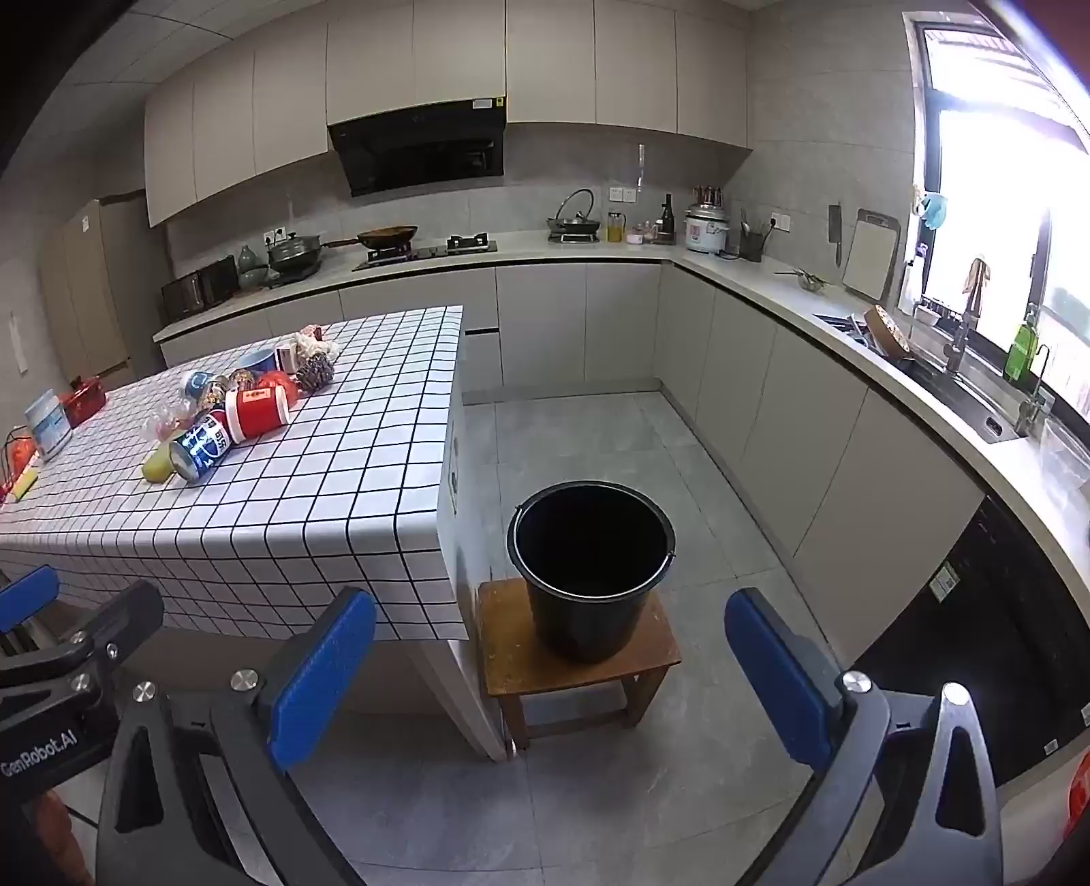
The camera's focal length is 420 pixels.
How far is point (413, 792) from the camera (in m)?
0.794
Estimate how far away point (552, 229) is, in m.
2.004
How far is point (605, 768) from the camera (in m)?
0.859
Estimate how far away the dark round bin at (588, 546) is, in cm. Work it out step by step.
True size ≈ 29.2 cm
Edges: (538, 636), (621, 485)
Apparent size = sqrt((621 - 538)^2 + (636 - 485)^2) = 172 px
Distance from the camera = focal length * true size / apparent size = 420 * 29.2 / 172 = 71.3 cm
